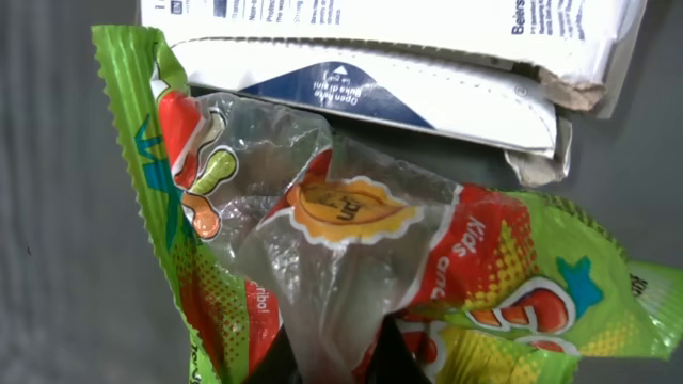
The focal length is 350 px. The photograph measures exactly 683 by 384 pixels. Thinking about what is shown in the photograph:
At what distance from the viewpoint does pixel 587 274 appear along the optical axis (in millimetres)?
78

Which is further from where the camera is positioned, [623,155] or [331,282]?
[623,155]

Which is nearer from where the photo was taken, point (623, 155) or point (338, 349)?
point (338, 349)

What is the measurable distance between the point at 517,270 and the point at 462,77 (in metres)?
0.044

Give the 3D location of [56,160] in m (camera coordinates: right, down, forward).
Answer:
(-0.109, -0.012, 0.131)

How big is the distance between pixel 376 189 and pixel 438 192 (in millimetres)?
15

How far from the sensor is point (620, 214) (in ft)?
0.299

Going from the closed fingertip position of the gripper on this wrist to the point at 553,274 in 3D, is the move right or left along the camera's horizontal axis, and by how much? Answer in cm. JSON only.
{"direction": "right", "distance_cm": 4.8}

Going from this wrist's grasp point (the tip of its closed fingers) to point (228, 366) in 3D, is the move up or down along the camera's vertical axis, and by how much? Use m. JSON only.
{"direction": "down", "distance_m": 0.018}

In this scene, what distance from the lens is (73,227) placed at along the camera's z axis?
0.135 meters

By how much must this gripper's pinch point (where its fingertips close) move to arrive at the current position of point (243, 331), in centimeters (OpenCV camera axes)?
(-2.8, 0.7, 0.5)

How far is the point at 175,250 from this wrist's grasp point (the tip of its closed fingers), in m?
0.049

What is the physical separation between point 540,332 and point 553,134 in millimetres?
46

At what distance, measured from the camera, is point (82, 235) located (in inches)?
5.29

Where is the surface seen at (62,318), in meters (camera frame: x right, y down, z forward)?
(-0.118, 0.053, 0.145)

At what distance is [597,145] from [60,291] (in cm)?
19.8

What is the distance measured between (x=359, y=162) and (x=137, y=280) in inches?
4.07

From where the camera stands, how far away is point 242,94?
8.5cm

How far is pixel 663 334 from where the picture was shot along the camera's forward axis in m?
0.085

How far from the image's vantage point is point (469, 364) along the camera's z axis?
0.086 metres

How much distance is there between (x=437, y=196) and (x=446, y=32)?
0.118 feet

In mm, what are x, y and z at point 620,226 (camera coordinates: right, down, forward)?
(75, 9, 92)

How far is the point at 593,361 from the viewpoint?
9.6 centimetres

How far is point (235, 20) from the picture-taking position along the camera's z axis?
8.1cm
